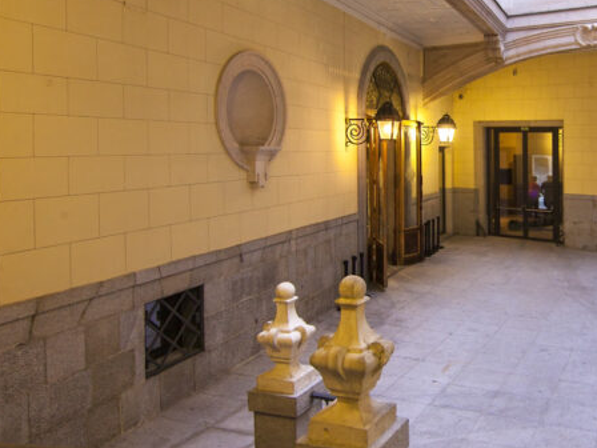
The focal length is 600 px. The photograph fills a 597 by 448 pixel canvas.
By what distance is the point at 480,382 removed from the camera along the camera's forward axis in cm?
588

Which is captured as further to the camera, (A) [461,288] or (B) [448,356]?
(A) [461,288]

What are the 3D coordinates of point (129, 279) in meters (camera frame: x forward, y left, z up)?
(5.41, 1.30, -0.41)

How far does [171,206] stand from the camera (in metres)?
5.77

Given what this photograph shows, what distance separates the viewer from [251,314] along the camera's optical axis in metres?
6.91

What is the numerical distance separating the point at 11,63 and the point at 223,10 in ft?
7.96

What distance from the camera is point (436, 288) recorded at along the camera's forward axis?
31.4 feet

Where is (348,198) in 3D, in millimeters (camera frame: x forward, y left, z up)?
(9111, -810, 416)

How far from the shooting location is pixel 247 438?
520cm

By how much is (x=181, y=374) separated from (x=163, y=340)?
354 mm

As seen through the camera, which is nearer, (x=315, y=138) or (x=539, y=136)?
(x=315, y=138)

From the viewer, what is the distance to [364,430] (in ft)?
8.76

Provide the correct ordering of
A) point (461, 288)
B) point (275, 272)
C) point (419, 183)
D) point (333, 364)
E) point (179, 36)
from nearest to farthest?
point (333, 364)
point (179, 36)
point (275, 272)
point (461, 288)
point (419, 183)

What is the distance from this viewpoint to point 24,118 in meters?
4.49

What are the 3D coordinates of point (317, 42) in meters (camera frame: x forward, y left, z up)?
(7.99, -0.29, 2.48)

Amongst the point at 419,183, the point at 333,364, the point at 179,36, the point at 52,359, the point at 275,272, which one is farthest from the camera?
the point at 419,183

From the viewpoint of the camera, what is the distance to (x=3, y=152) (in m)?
4.37

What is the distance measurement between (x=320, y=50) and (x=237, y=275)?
3.33m

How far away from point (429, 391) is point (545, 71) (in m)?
9.79

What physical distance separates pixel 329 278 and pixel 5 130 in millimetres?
5050

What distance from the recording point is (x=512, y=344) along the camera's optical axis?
22.4ft

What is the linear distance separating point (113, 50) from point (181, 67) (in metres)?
0.77

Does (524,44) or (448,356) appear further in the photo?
(524,44)
